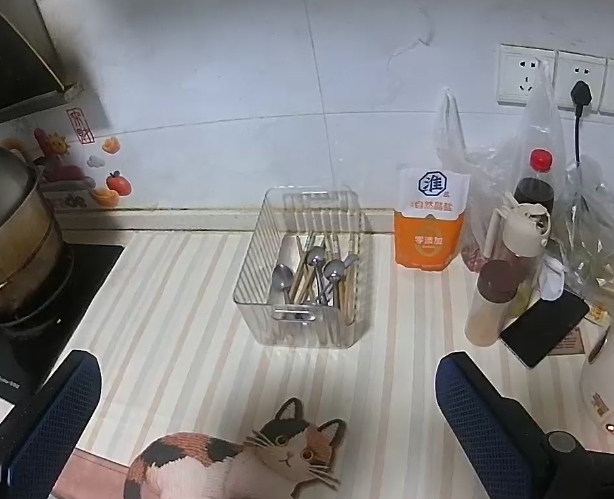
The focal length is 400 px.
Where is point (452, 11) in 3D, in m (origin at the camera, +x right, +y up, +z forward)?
(0.199, 0.307, 0.440)

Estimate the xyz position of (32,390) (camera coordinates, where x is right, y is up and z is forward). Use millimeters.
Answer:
(-464, -248, 549)

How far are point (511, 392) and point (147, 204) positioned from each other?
0.751 meters

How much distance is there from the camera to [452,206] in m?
0.570

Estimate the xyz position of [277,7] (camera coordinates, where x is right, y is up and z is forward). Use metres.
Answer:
(-0.034, 0.327, 0.478)

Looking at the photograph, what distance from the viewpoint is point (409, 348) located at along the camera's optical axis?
1.817 ft

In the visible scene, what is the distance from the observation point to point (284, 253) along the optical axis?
72.3cm

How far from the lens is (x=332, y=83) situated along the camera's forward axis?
55.1cm

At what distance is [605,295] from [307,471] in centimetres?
49.6

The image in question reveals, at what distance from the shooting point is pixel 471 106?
533mm

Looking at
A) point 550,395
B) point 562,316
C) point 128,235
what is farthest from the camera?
point 128,235

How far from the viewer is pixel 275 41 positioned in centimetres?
51.7

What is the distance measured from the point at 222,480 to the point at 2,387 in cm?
45.9

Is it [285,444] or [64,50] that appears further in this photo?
[64,50]

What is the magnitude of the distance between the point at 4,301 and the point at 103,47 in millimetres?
473

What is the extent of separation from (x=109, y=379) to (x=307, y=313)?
34.0 centimetres

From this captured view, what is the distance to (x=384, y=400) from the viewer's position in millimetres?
502

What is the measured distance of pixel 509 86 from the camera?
19.47 inches

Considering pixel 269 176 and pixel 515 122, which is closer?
pixel 515 122

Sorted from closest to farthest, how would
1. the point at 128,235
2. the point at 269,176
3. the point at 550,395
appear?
the point at 550,395
the point at 269,176
the point at 128,235

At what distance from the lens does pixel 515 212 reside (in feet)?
1.558

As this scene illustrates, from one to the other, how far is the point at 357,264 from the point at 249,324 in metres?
0.220

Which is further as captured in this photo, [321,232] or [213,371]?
[321,232]
